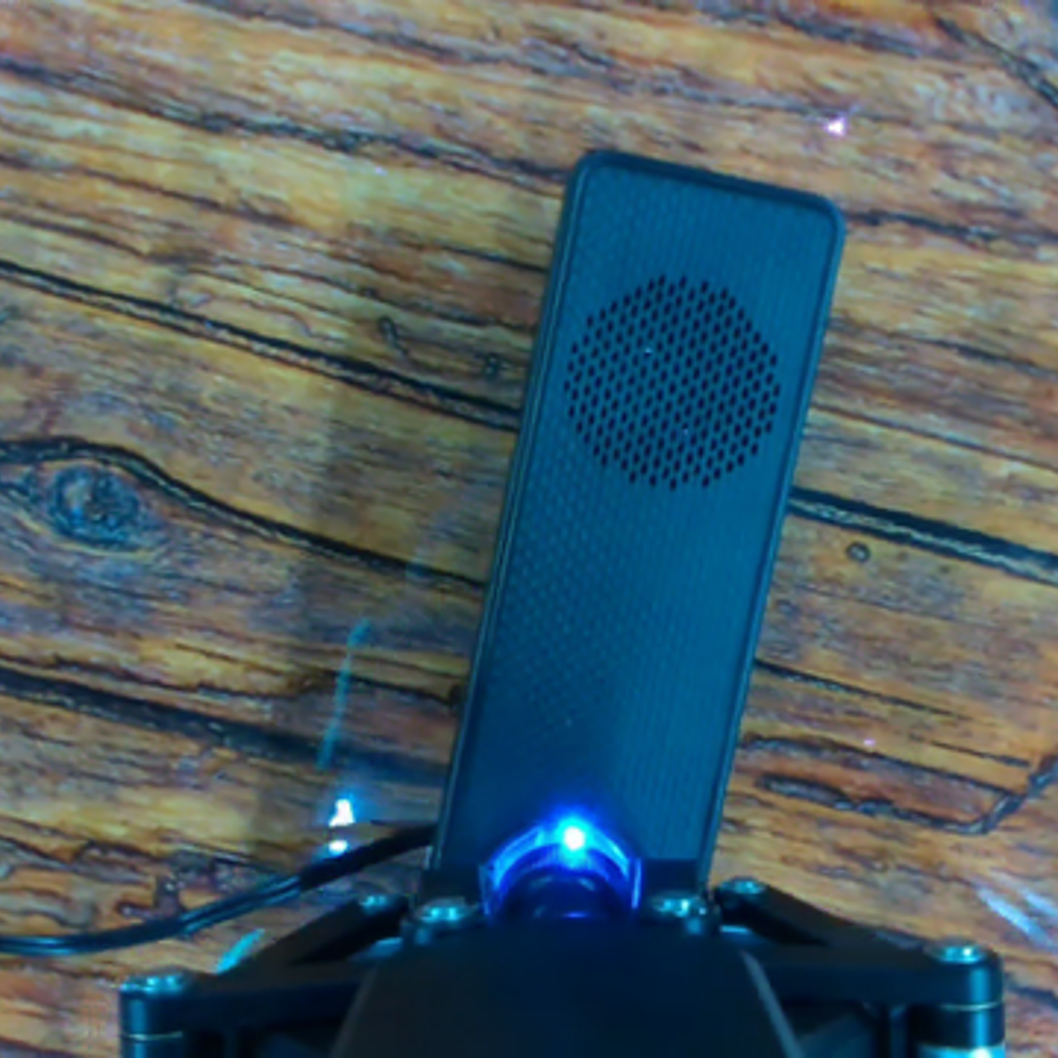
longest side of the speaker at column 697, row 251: 0.138 m.
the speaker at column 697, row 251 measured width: 0.058 m.
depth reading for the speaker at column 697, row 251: 0.274 m.
